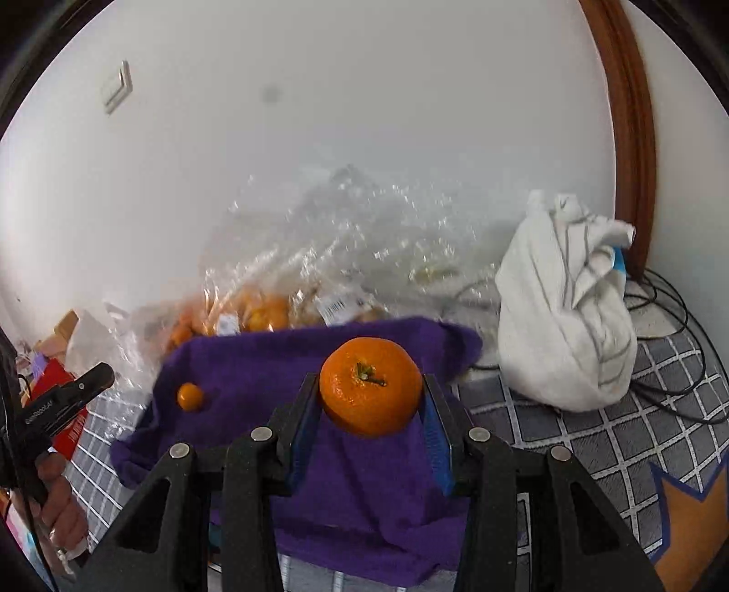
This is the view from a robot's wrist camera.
Question: How far off is the orange at (370, 383) from whoever took this picture?
1: 0.14 m 2: 0.10 m
Answer: 2

Question: check: width of the orange at (370, 383) < 0.02 m?
1: Yes 2: No
Answer: 2

Question: Tell me how far it is between the towel at (368, 512) and the orange at (370, 383).
1: 0.13 m 2: 0.08 m 3: 0.19 m
Answer: 1

